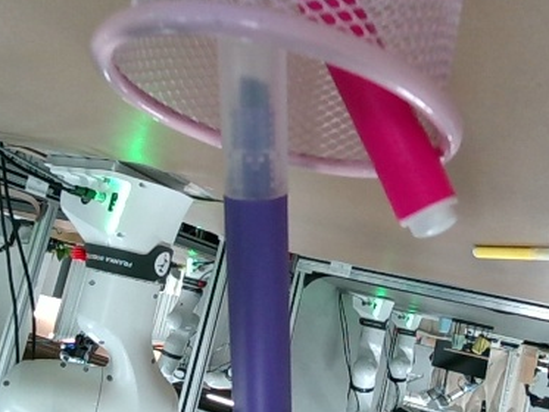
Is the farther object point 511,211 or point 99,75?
point 511,211

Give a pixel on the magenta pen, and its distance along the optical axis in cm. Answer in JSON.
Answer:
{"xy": [370, 121], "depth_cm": 13.4}

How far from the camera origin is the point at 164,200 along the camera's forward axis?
82.1 cm

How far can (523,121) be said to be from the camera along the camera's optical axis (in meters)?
0.341

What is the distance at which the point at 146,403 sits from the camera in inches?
31.96

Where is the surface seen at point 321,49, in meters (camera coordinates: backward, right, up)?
(-0.101, 0.008, 0.027)

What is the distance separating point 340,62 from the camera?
10.4cm

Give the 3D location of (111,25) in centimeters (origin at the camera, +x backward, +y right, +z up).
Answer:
(-11.9, -3.3, 3.7)

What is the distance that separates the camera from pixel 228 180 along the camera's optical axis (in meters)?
0.129

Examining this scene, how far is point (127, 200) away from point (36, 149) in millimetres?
196

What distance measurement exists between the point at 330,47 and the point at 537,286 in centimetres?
108.9

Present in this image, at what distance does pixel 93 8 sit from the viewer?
335mm

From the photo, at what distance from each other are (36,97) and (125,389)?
0.437 metres

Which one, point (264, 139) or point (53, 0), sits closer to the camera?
point (264, 139)

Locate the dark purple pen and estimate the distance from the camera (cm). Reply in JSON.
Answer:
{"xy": [259, 320], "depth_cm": 13.3}

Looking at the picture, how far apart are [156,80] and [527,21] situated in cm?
16.9

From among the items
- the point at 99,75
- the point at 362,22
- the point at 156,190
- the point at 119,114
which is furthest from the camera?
the point at 156,190

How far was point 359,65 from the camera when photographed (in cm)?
10.4

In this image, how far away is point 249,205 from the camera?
0.128m
